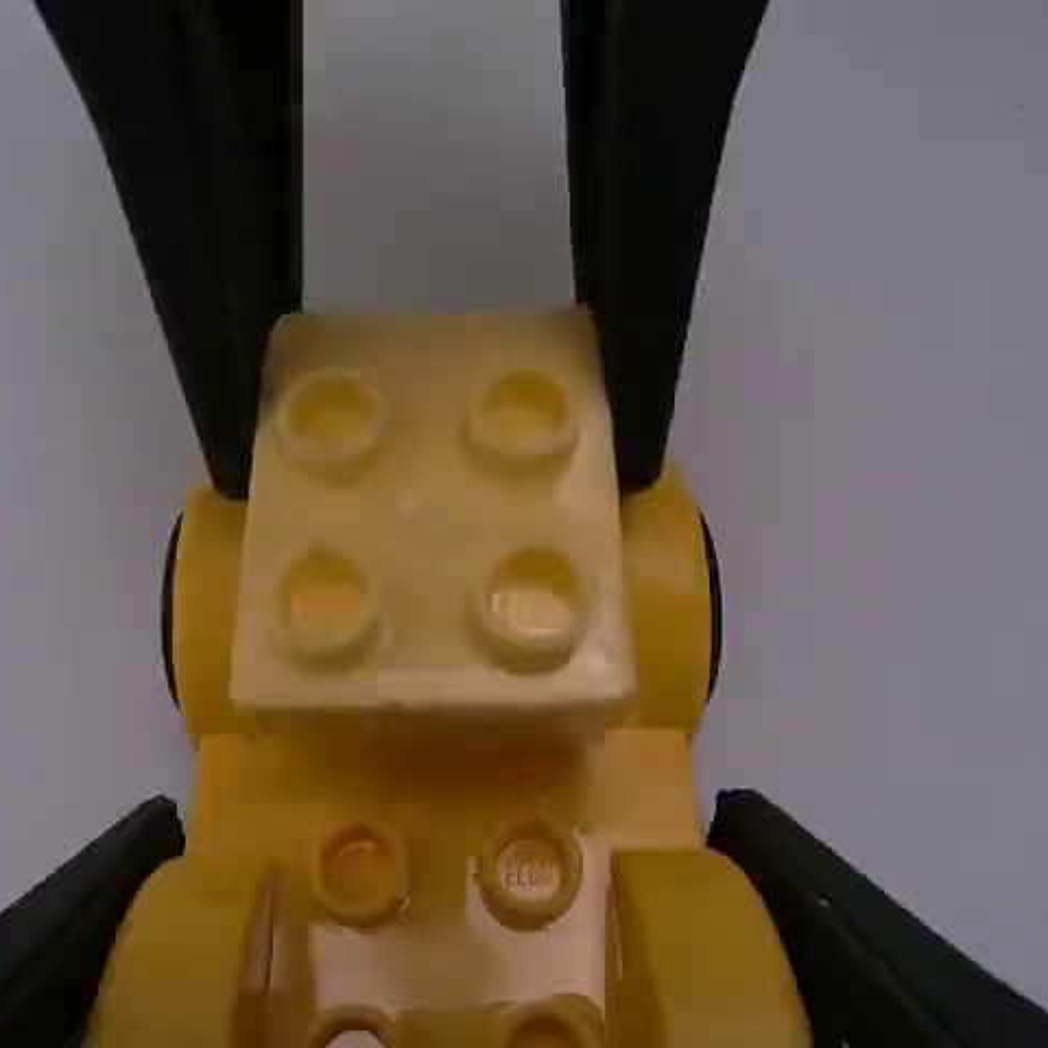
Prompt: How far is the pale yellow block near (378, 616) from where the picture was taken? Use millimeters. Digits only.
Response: 70

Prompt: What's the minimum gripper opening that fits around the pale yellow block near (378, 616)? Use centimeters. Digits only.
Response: 3

